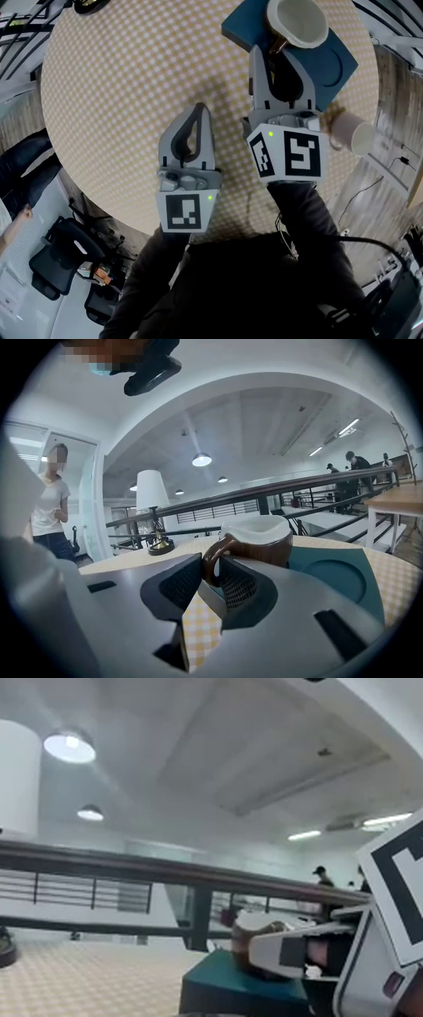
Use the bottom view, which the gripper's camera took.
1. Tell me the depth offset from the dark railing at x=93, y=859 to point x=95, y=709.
The gap is 2.80 metres.
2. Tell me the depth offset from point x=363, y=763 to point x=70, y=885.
The gap is 1.73 metres.
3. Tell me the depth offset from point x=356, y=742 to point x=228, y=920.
The gap is 2.10 metres.
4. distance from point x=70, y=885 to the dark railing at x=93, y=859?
Best guess: 5.90 metres.
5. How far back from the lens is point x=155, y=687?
That's 3.11 metres.
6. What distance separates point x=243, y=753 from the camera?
I'd estimate 4.54 metres.
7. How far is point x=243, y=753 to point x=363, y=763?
approx 2.10 metres
